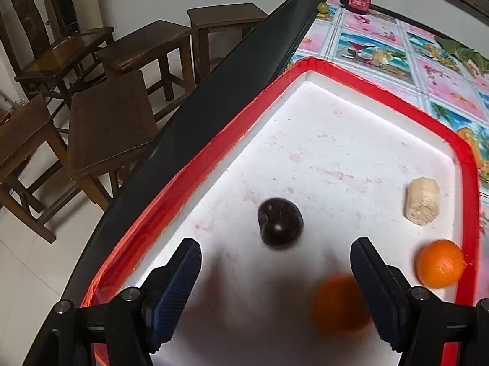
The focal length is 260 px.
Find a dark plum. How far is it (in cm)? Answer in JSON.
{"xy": [280, 222], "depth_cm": 14.3}
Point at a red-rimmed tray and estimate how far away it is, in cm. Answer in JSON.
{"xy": [466, 167], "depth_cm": 21.2}
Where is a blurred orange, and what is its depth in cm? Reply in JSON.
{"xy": [341, 306], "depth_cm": 11.2}
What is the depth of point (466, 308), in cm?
6.2
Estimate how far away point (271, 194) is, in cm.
17.9
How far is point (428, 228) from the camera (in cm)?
18.2
